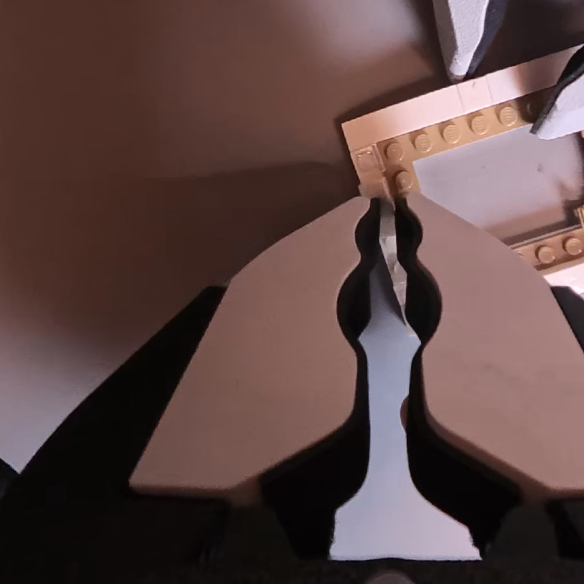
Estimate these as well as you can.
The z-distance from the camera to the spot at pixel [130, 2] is 14.8 cm.
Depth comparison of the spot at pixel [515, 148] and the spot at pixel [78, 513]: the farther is the spot at pixel [515, 148].
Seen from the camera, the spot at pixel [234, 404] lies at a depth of 7.9 cm.
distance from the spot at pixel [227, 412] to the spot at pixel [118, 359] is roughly 10.7 cm
